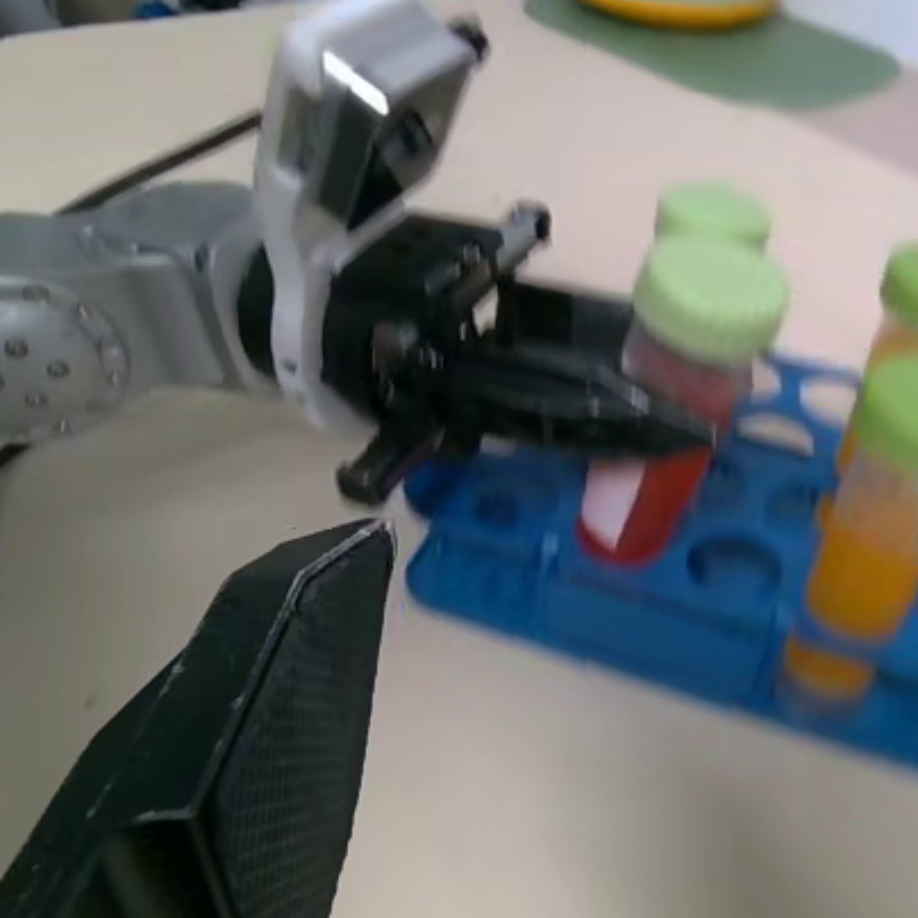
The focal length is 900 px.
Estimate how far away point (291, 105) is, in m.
0.188
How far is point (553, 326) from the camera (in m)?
0.270
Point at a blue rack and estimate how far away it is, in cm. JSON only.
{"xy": [700, 619], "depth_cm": 24.7}
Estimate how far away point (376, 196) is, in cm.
21.1
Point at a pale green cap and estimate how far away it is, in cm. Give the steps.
Pixel: (710, 298)
Endpoints: (639, 275), (781, 322)
Span in the image = √((781 − 639)² + (322 − 275)²) = 150 px
Real span ≈ 3.5 cm
Depth = focal length × real span ÷ span in the image = 900 × 3.5 ÷ 150 = 21.0 cm
